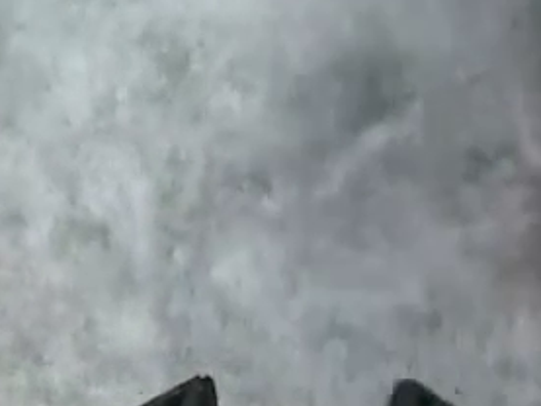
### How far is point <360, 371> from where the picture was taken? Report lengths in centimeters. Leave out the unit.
16.1

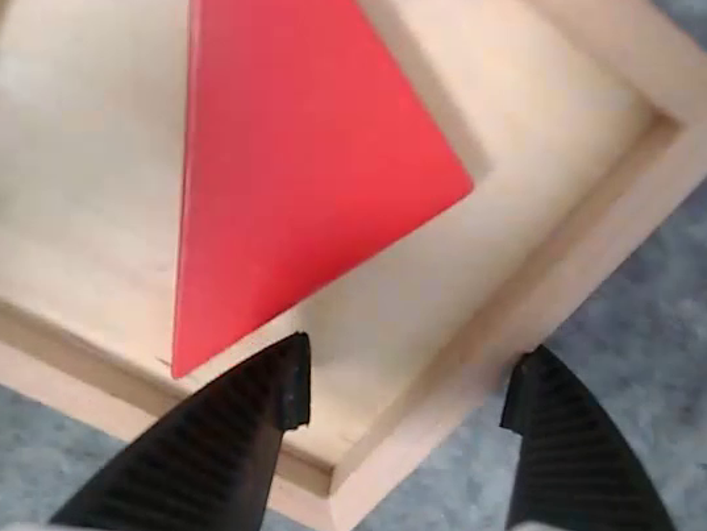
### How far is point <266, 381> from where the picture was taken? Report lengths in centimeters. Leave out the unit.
11.1

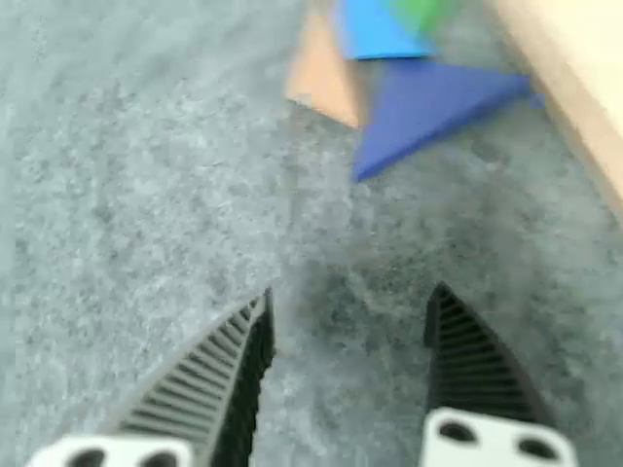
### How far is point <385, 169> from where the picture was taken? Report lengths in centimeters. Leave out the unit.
13.9

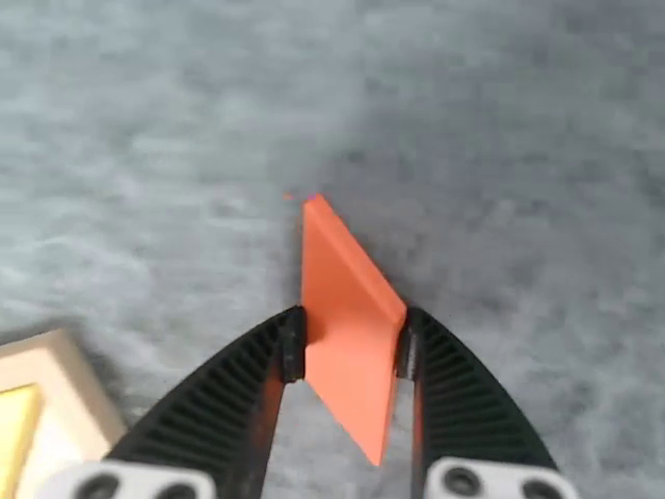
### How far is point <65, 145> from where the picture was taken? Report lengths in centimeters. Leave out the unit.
11.1

